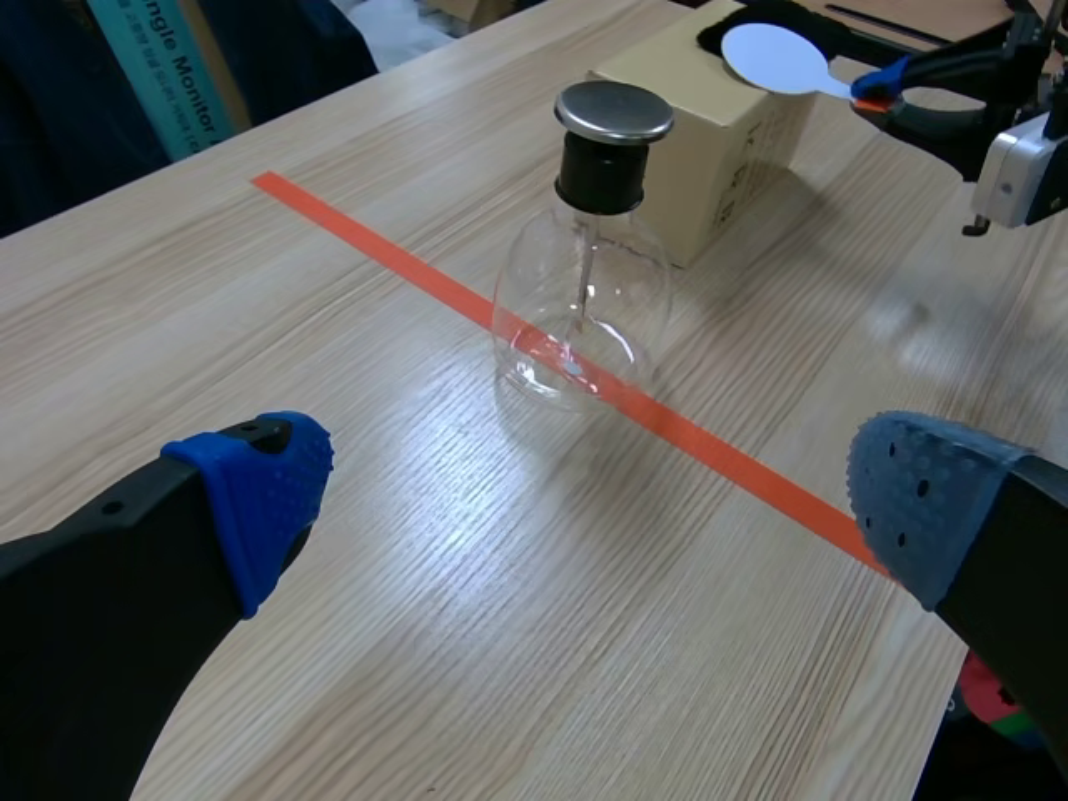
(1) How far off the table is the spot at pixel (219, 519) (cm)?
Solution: 20.5 centimeters
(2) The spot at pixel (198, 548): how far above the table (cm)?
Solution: 20.6 centimeters
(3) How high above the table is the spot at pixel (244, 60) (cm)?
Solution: 2.2 centimeters
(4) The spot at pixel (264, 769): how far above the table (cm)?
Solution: 0.0 centimeters
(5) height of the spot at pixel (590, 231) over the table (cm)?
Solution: 10.3 centimeters
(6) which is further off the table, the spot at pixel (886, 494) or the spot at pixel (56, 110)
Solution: The spot at pixel (886, 494)
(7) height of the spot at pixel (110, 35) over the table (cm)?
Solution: 5.7 centimeters
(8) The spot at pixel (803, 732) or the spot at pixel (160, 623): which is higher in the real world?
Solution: The spot at pixel (160, 623)
